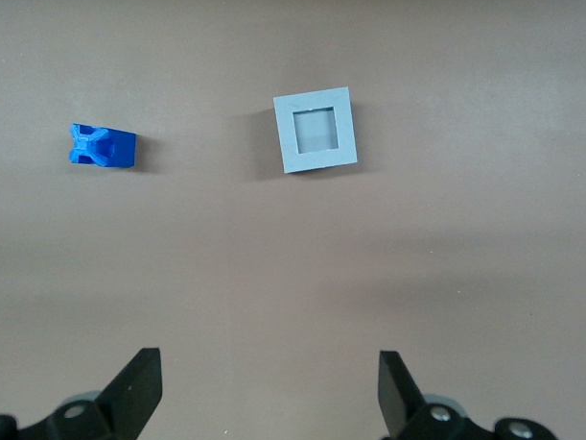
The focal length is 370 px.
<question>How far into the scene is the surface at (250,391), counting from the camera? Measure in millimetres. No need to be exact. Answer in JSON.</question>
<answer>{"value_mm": 573}</answer>
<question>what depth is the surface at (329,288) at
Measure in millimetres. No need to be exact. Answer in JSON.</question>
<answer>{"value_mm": 554}</answer>
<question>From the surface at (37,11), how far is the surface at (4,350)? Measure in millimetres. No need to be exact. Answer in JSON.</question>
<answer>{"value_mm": 480}</answer>
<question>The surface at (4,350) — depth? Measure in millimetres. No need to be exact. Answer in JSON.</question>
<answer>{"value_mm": 550}</answer>
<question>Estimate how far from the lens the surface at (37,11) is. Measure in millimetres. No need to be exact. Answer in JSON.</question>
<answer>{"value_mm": 487}</answer>
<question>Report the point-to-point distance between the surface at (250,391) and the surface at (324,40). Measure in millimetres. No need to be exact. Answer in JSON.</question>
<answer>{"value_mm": 528}</answer>
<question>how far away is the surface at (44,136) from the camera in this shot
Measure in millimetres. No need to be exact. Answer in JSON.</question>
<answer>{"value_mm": 510}</answer>
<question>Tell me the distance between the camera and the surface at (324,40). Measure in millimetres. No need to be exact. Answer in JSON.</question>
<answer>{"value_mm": 504}</answer>
